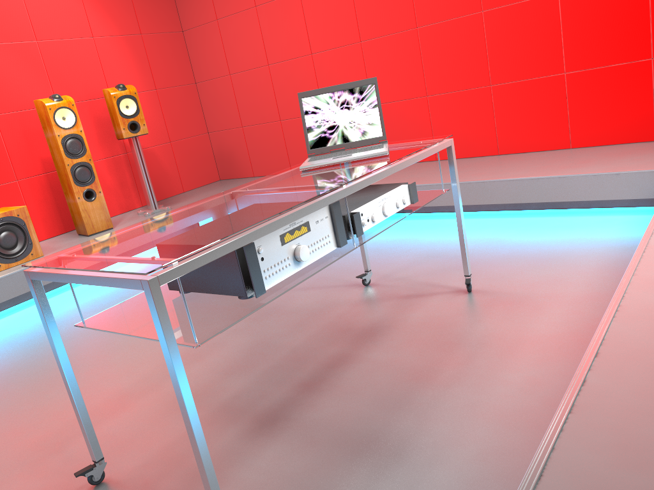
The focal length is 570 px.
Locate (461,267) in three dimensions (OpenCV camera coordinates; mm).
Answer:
(665, 112, 2801)

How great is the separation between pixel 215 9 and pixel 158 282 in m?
4.68

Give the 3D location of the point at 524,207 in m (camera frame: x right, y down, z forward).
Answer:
(1.23, -0.24, 3.55)

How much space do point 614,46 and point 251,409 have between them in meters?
3.13

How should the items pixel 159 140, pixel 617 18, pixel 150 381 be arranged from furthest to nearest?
1. pixel 159 140
2. pixel 617 18
3. pixel 150 381

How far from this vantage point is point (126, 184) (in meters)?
5.09

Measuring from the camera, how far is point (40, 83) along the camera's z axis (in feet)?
14.7

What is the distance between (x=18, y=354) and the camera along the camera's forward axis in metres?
2.86

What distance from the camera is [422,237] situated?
343cm

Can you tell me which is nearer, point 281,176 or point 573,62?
point 281,176

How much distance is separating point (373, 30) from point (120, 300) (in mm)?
2741

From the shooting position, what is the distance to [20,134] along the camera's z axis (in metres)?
4.36

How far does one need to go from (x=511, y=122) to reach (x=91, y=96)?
343 centimetres

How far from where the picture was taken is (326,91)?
2.37m

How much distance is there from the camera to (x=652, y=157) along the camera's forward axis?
3152mm

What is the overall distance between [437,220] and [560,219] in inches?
30.6

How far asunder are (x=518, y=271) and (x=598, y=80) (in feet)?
5.77

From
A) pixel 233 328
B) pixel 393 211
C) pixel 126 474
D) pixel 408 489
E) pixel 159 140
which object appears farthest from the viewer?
pixel 159 140

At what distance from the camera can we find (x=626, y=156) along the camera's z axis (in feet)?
10.8

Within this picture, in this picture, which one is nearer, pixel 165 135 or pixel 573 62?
pixel 573 62

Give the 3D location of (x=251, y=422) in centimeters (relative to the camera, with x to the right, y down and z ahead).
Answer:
(-24, 58, 183)

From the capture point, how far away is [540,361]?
184cm

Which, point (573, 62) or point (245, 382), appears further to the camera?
point (573, 62)
